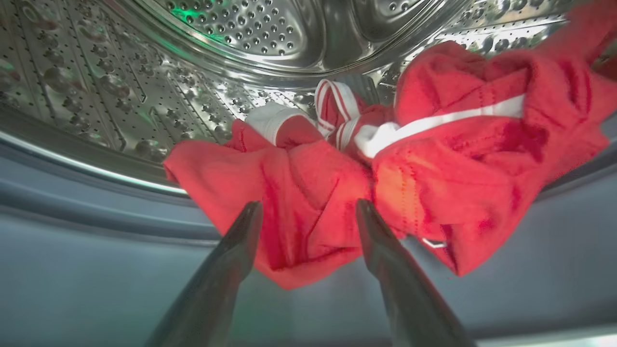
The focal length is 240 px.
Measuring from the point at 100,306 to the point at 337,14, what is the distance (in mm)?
392

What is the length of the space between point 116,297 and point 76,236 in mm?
36

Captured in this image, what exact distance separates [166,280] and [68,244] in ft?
0.153

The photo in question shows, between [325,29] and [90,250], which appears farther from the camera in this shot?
[325,29]

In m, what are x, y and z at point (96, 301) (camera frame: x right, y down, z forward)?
(-0.091, 0.049, 0.095)

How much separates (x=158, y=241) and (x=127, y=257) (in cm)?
1.5

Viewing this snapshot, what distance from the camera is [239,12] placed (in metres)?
0.315

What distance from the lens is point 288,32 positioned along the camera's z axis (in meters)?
0.340

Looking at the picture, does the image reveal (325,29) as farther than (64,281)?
Yes

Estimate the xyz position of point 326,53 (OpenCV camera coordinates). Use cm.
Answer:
(2.5, -20.9, 36.3)

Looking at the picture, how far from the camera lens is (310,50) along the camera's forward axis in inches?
14.25

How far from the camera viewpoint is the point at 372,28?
33.3 centimetres

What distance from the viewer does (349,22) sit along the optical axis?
0.332 metres

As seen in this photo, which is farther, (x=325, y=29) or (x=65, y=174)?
(x=325, y=29)

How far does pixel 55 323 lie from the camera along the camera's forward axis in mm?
84

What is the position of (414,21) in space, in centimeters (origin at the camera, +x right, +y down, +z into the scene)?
(14.3, -22.5, 31.2)

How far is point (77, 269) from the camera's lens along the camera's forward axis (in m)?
0.098

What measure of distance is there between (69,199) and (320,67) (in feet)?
1.160

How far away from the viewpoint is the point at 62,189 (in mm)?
113

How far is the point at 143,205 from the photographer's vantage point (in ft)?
0.425
